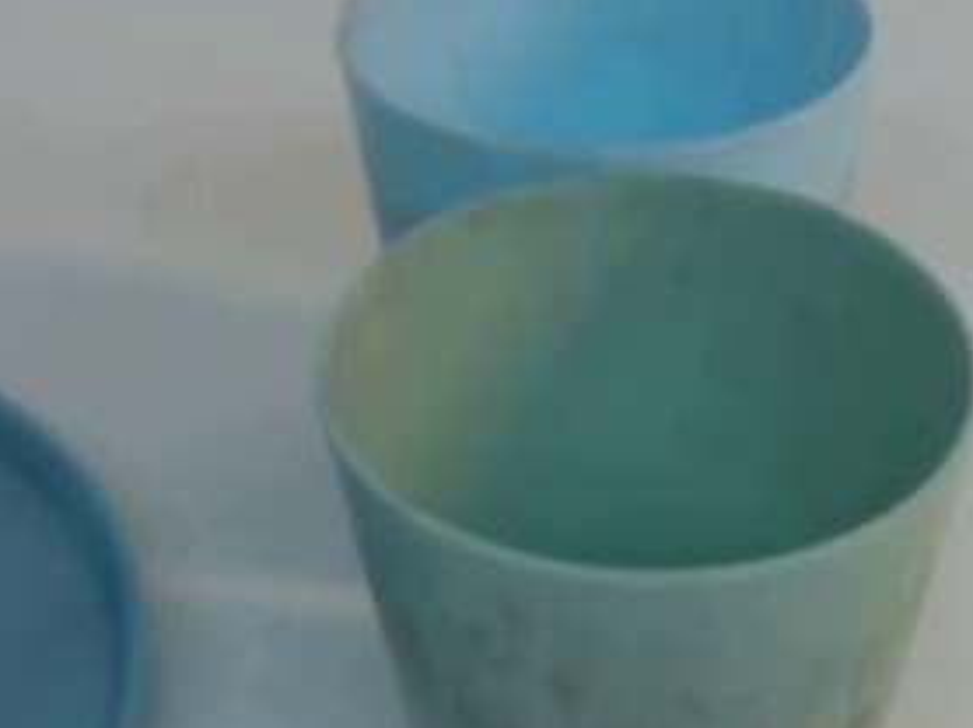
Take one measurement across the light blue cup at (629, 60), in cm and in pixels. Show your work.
Physical size: about 8.3 cm
Opposite edges: (347, 85), (873, 40)
Size in pixels = sqrt((873 - 347)^2 + (85 - 40)^2) = 528 px
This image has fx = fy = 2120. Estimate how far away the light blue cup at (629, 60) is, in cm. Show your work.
Distance = focal length * physical size / size in pixels = 2120 * 8.3 / 528 = 33.3 cm
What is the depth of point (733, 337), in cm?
29.0
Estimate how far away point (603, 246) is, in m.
0.284
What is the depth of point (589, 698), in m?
0.243
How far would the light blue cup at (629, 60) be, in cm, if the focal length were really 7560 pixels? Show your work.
Distance = focal length * physical size / size in pixels = 7560 * 8.3 / 528 = 118.8 cm
